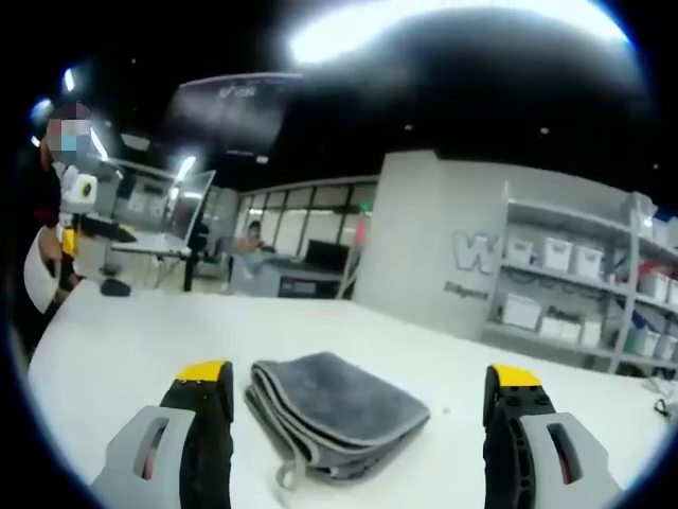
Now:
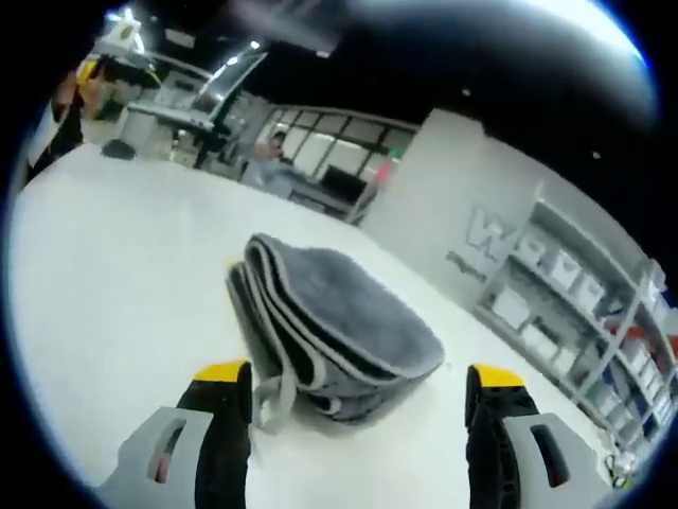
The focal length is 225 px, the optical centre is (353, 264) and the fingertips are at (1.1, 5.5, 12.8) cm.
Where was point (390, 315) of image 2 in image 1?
[372, 396]
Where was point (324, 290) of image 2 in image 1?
[316, 391]
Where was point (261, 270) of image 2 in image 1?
[265, 390]
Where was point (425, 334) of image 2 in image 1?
[406, 403]
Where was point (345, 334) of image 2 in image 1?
[332, 426]
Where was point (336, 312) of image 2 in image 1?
[325, 411]
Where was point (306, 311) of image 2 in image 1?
[302, 417]
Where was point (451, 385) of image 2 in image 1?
[448, 426]
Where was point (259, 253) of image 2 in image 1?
[260, 377]
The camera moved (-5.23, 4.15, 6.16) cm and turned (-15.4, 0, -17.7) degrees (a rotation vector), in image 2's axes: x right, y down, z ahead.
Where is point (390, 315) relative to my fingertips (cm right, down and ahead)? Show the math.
Same point in image 1: (372, 396)
Lens distortion: too large to triangulate
Estimated depth ~ 19.6 cm
Right of the camera ~ 3.3 cm
Down from the camera ~ 4.6 cm
Offset = (right, down, depth) - fingertips = (3.3, 4.6, 19.6) - (1.1, 5.5, 12.8) = (2.2, -0.9, 6.8) cm
Is that point where the fingertips would close? no
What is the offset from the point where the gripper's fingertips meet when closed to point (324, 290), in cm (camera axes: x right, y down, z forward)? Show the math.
Same point in image 1: (316, 391)
Lens distortion: too large to triangulate
Estimated depth ~ 17.9 cm
Right of the camera = (x - centre x) * depth / focal length = (324 - 353) * 17.9 / 225 = -2.3 cm
Down from the camera = (y - centre y) * depth / focal length = (290 - 264) * 17.9 / 225 = 2.1 cm
Offset = (right, down, depth) - fingertips = (-2.3, 2.1, 17.9) - (1.1, 5.5, 12.8) = (-3.4, -3.4, 5.1) cm
Is that point where the fingertips would close? no
